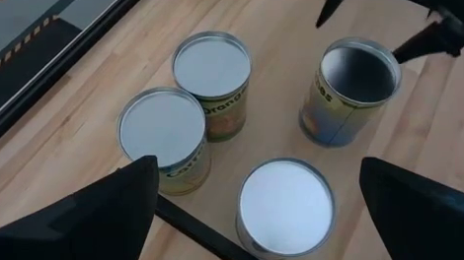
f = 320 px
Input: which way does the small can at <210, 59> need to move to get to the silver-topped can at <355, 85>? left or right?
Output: right
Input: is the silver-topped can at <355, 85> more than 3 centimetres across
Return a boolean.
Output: True
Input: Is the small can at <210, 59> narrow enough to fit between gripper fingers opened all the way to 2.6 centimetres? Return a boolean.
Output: False
